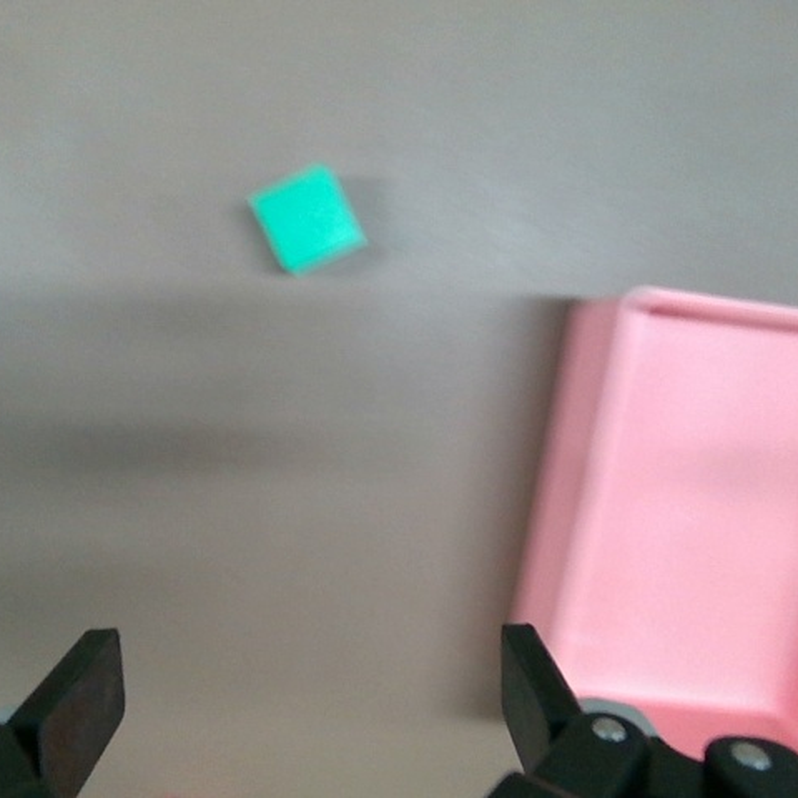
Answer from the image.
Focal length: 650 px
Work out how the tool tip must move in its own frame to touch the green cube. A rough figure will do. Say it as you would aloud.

Two centimetres left, then fourteen centimetres up, then twenty-three centimetres forward.

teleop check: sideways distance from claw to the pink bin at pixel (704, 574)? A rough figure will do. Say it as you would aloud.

Twenty-eight centimetres right.

